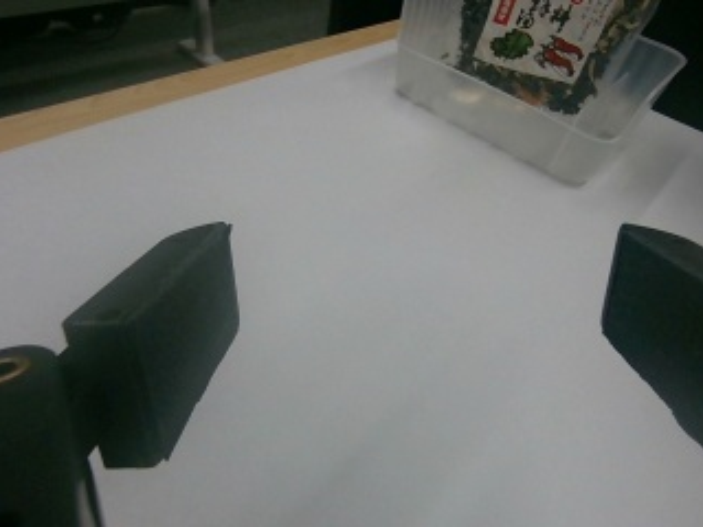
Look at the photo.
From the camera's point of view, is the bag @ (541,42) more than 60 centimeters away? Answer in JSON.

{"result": false}

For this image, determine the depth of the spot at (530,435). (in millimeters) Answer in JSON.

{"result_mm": 236}

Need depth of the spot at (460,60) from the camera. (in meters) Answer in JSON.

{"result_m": 0.445}

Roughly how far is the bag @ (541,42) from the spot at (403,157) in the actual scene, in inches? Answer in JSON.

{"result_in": 6.0}

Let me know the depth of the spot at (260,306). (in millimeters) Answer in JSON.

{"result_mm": 277}

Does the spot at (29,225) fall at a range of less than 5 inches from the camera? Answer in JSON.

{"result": false}

